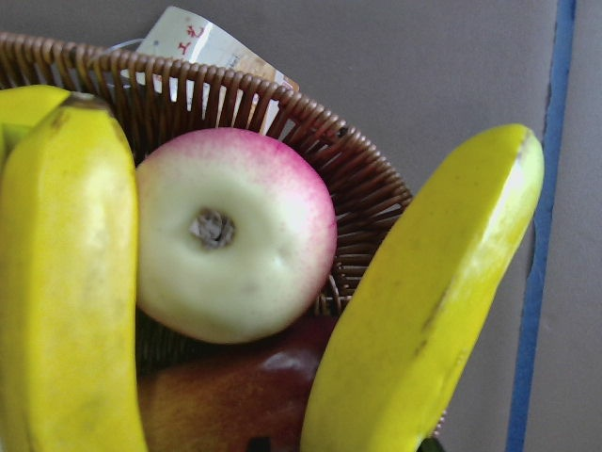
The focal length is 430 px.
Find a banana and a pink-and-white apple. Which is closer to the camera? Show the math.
Banana: at (400, 346), depth ≈ 10.4 cm
Pink-and-white apple: at (239, 220), depth ≈ 13.4 cm
Comparison: 10.4 < 13.4
Answer: banana
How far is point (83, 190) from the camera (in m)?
0.111
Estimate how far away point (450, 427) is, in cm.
22.9
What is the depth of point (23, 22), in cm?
20.2
